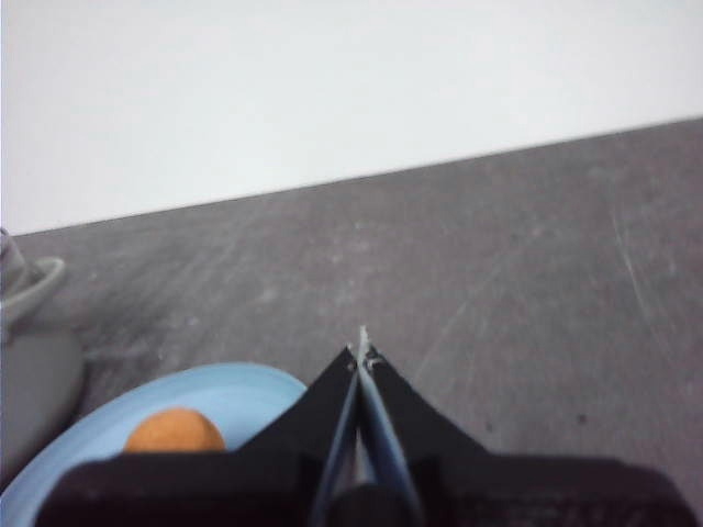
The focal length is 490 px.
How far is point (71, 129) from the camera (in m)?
0.797
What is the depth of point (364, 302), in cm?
45.1
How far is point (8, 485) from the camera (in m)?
0.310
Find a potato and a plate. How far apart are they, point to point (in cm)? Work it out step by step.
Potato: at (175, 433), depth: about 26.5 cm
Plate: at (219, 400), depth: about 35.7 cm
Difference in the image plane: about 0.9 cm
Depth difference = 35.7 - 26.5 = 9.2 cm
Total distance = sqrt(difference in the image plane^2 + depth difference^2) = sqrt(0.9^2 + 9.2^2) = 9.2 cm
